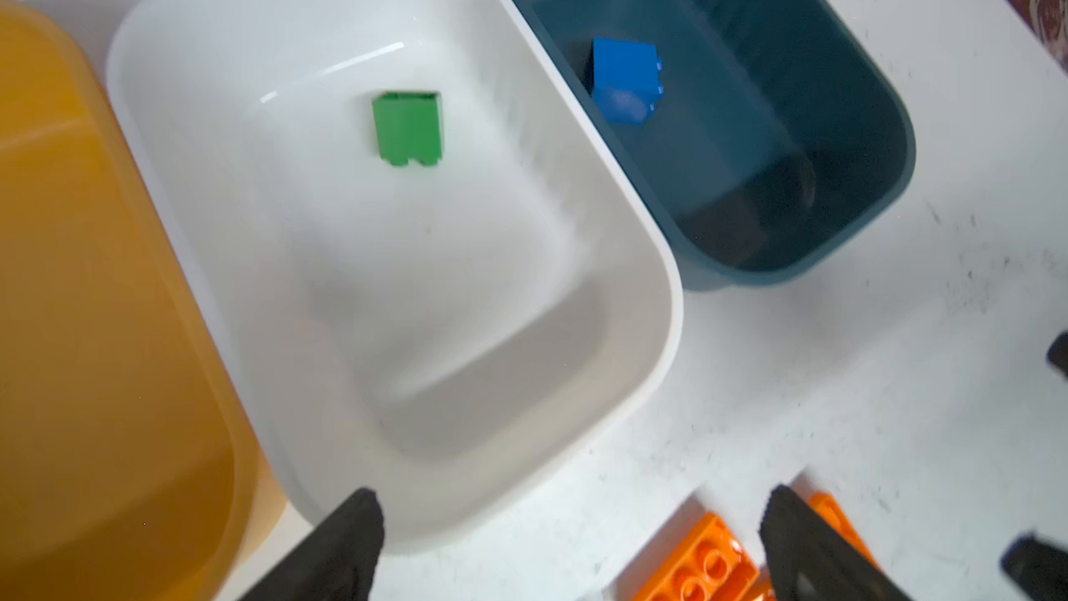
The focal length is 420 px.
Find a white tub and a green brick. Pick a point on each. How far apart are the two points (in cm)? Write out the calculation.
White tub: at (442, 315), depth ≈ 21.9 cm
Green brick: at (404, 110), depth ≈ 21.4 cm
Difference across the image ≈ 10.0 cm
Depth difference = 21.9 - 21.4 = 0.5 cm
Distance = √(difference across the image² + depth difference²) = √(10.0² + 0.5²) = 10.0 cm
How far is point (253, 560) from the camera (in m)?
0.181
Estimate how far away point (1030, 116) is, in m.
0.343
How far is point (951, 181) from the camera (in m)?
0.309
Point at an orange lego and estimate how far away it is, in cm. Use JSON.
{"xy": [690, 595], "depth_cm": 20.3}
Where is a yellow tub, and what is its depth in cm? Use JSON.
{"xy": [127, 488], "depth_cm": 17.8}
